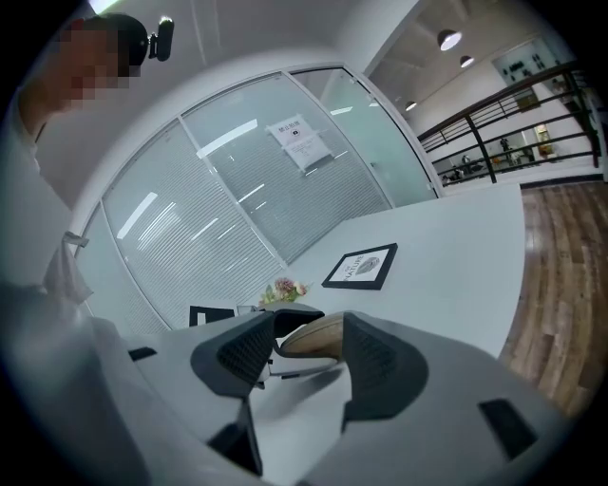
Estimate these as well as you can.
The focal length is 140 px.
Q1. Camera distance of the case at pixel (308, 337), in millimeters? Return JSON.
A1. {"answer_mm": 183}

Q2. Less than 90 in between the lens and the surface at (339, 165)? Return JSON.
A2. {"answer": true}

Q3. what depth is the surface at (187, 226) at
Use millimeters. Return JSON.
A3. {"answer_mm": 836}

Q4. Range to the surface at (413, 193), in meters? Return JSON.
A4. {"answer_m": 1.346}

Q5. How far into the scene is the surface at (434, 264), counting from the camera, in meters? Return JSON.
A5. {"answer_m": 0.219}

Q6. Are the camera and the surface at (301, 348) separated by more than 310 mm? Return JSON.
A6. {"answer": false}

